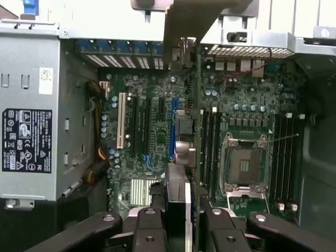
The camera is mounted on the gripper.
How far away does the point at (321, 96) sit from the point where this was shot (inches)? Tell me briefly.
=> 14.1 inches from the camera.
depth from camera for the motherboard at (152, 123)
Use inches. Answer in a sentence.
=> It's 15.5 inches away.
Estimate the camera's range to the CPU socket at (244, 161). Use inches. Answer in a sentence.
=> That's 15.7 inches.
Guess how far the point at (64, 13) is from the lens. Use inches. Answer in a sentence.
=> Its depth is about 15.7 inches.
